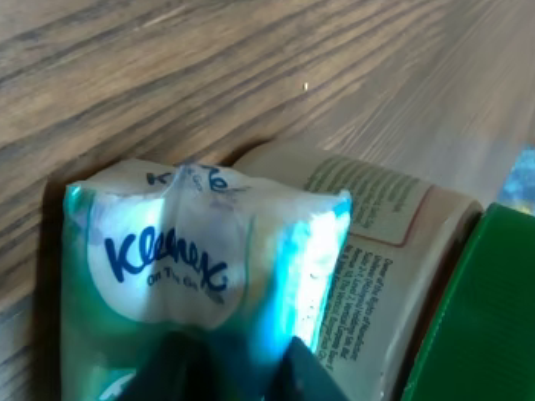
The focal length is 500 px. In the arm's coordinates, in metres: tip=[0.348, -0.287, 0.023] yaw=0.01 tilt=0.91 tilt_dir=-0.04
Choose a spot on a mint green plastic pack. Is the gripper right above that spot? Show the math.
Mint green plastic pack: pixel (201, 244)
Where the gripper would land: (111, 283)
Gap right in the image ≈ -0.004 m
Gap up in the image ≈ 0.028 m
Image right, in the arm's axes = (cos(yaw), sin(yaw)) = (cos(0.01), sin(0.01)) = (1.000, 0.010)
Image up, in the arm's axes = (-sin(yaw), cos(yaw)) = (-0.010, 1.000)
Move = gap right × image right + gap up × image up = -0.004 × (1.000, 0.010) + 0.028 × (-0.010, 1.000) = (-0.004, 0.028) m
New position = tip + move = (0.348, -0.287) + (-0.004, 0.028) = (0.344, -0.259) m
Distance to move = √((-0.004)² + 0.028²) = 0.028 m
Lined up (within 0.02 m)? 0.028 ≥ 0.02, so no
